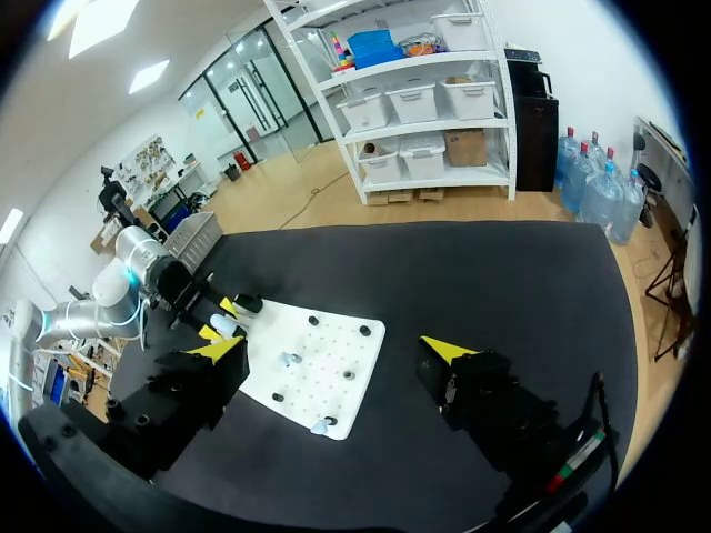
- excess range of the spot at x=317, y=197 relative to the board seen at x=332, y=390: 1.97 m
- excess range of the spot at x=382, y=214 relative to the spot at x=437, y=123: 0.55 m
- excess range of the spot at x=200, y=116 relative to the spot at x=397, y=429: 3.15 m
- excess range of the spot at x=304, y=199 relative to the spot at x=184, y=277: 1.94 m
